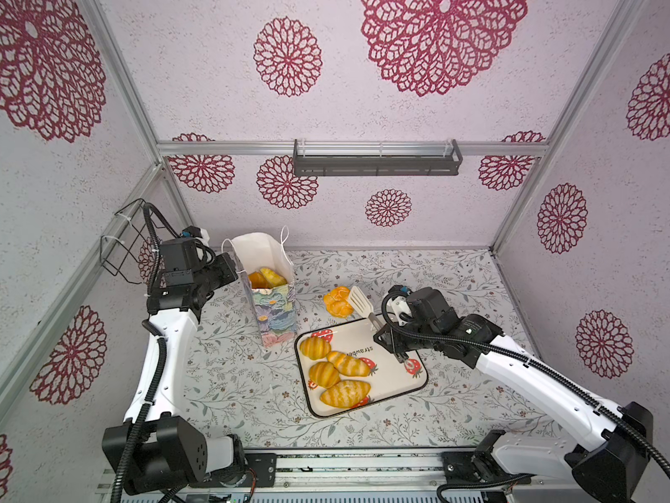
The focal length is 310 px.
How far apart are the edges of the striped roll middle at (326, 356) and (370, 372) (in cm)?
13.6
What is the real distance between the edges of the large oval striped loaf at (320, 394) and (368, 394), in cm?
13.0
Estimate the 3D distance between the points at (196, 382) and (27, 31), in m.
0.837
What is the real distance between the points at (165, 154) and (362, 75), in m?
0.623
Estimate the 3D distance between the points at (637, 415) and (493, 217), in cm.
89.3
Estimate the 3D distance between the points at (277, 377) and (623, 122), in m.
1.079
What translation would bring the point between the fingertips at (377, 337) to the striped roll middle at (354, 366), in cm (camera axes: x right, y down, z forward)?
-5.1, 10.8, 12.9
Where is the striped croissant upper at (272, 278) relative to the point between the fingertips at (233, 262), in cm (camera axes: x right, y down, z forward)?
6.7, 3.9, 15.9
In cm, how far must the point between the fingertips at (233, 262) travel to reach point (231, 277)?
10.9
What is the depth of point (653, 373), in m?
0.670
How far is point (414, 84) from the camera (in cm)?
83.0
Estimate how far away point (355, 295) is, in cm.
81.8
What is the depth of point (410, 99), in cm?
85.7
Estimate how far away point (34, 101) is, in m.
0.580
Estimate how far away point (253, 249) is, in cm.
95.6
